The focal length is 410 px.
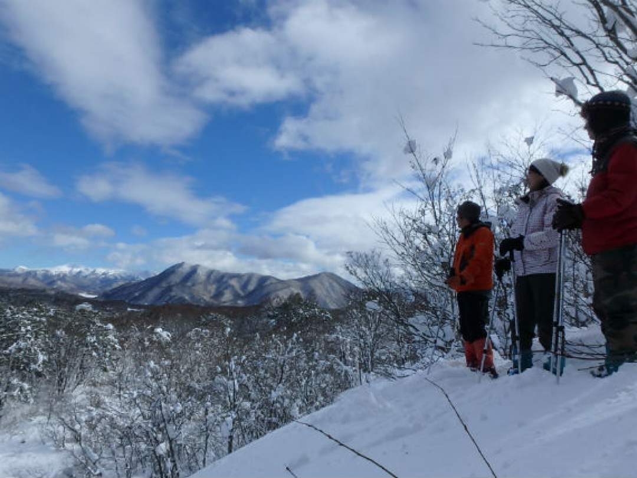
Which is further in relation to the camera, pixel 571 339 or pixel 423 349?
pixel 423 349

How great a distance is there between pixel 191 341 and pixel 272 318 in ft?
45.2

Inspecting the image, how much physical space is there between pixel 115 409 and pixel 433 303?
49.0 feet

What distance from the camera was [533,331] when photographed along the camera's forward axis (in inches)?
137

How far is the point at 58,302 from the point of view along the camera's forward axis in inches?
2176

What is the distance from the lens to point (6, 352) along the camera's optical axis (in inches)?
1003

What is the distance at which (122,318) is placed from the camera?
43.0 m

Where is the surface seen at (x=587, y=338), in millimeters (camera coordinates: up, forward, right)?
(-942, 3916, 2547)

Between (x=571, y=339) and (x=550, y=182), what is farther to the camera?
(x=571, y=339)

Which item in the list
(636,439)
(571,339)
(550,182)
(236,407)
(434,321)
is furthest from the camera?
(236,407)

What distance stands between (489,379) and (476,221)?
154 cm

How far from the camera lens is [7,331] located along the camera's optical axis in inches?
1034

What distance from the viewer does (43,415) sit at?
25547 millimetres

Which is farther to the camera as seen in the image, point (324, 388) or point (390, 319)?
point (324, 388)

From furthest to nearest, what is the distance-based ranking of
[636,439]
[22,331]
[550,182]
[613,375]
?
[22,331] > [550,182] > [613,375] > [636,439]

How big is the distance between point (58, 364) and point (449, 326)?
29831 millimetres

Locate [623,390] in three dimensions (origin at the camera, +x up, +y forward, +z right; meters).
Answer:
(-0.80, 2.19, 1.61)

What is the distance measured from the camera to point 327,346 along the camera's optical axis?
30.4 metres

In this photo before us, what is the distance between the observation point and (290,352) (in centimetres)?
2011

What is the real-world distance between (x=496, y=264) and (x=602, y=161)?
130 centimetres

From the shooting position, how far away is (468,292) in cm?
401

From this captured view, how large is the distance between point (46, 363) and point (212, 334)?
10854 millimetres

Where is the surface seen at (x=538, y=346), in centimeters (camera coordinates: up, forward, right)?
(-112, 433, 231)
